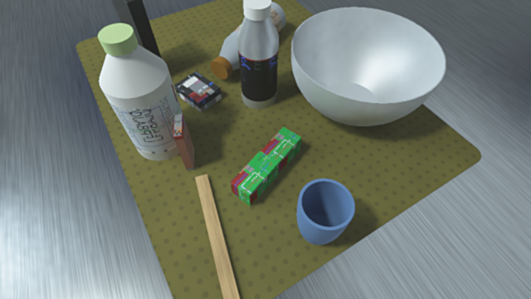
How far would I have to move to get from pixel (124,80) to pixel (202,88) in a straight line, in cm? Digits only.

14.6

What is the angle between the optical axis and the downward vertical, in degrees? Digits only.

35

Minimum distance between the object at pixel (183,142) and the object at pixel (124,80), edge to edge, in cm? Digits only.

0.5

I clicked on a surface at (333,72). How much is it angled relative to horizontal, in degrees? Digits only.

40

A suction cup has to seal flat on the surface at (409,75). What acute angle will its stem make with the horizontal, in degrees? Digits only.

33

